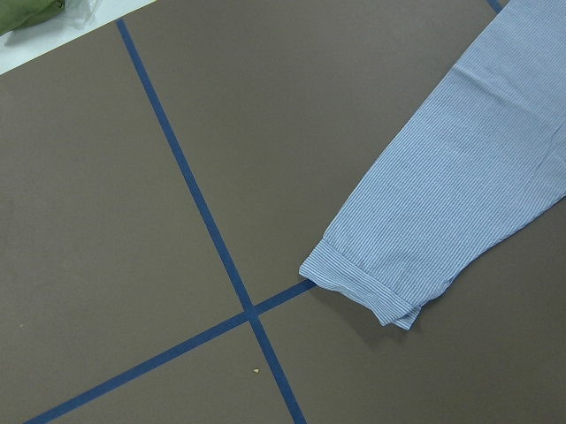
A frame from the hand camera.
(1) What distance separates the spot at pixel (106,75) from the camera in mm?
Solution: The image puts the spot at pixel (106,75) at a depth of 491 mm.
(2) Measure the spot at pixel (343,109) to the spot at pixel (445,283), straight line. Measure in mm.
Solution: The distance of the spot at pixel (343,109) from the spot at pixel (445,283) is about 211 mm.
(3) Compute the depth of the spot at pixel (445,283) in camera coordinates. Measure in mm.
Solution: Looking through the camera, the spot at pixel (445,283) is about 390 mm away.
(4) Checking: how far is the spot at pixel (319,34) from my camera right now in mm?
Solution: Seen from the camera, the spot at pixel (319,34) lies at a depth of 481 mm.
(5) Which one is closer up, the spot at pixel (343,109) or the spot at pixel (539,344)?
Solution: Depth-wise, of the spot at pixel (343,109) and the spot at pixel (539,344), the nearer is the spot at pixel (539,344).
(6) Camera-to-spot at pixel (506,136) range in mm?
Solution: From the lens, the spot at pixel (506,136) is about 428 mm away.
